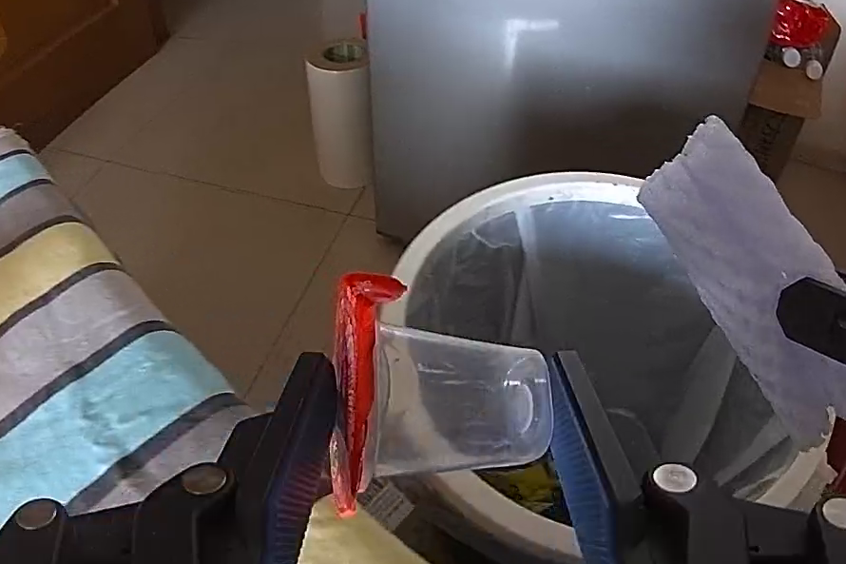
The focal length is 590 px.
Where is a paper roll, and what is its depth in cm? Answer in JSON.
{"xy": [335, 70], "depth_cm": 91.1}
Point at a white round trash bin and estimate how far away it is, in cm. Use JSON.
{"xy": [551, 263], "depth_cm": 38.0}
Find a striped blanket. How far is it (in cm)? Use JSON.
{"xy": [45, 379], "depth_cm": 19.2}
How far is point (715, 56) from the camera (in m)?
0.584
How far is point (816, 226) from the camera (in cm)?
102.3
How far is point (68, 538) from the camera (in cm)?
6.1
